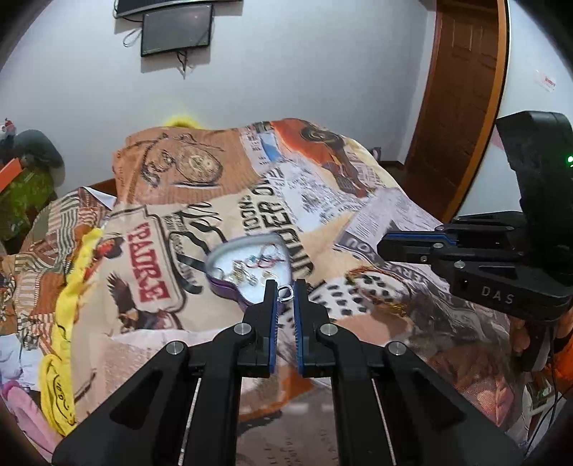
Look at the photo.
**Measure how much further back the blanket near (376, 214) is relative to the heart-shaped box near (250, 267). Give it in cm. Answer in JSON.**
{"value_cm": 11.5}

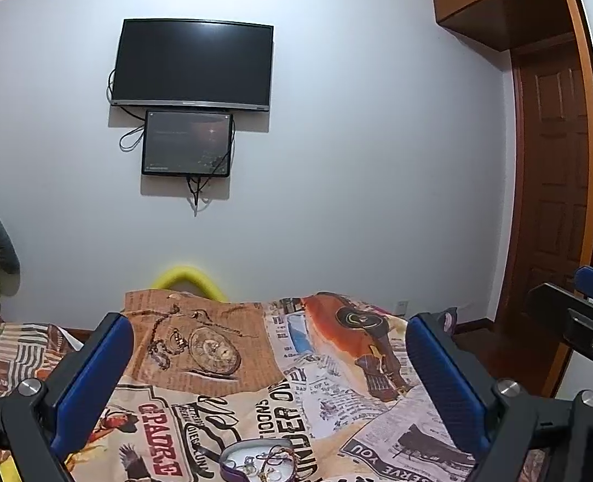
**Measure how much further back the point at (340, 61) is relative to the point at (67, 124). Give it in cm. Answer in JSON.**
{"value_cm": 32.0}

